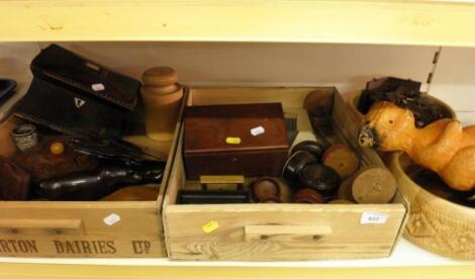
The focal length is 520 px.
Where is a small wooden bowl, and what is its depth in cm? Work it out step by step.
Location: (319, 180)
Edges: (301, 171), (338, 188)
Size in the image = √((338 − 301)² + (188 − 171)²) = 41 px
Actual size ≈ 7.1 cm
Depth = focal length × actual size ÷ size in the image = 520 × 7.1 ÷ 41 = 90.0 cm
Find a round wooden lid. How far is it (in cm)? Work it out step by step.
Location: (134, 194)
Edges: (105, 198), (158, 192)
Size in the image = √((158 − 105)² + (198 − 192)²) = 53 px
Actual size ≈ 9.1 cm
Depth = focal length × actual size ÷ size in the image = 520 × 9.1 ÷ 53 = 89.3 cm
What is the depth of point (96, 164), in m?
0.928
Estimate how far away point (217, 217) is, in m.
0.797
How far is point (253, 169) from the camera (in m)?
0.939
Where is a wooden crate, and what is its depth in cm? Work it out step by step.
Location: (277, 217)
Edges: (166, 193), (404, 213)
Size in the image = √((404 − 166)² + (213 − 193)²) = 239 px
Actual size ≈ 37.8 cm
Depth = focal length × actual size ÷ size in the image = 520 × 37.8 ÷ 239 = 82.2 cm
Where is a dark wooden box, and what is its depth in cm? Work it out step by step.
Location: (231, 129)
Edges: (184, 142), (286, 138)
Size in the image = √((286 − 184)² + (142 − 138)²) = 102 px
Actual size ≈ 18.3 cm
Depth = focal length × actual size ÷ size in the image = 520 × 18.3 ÷ 102 = 93.3 cm
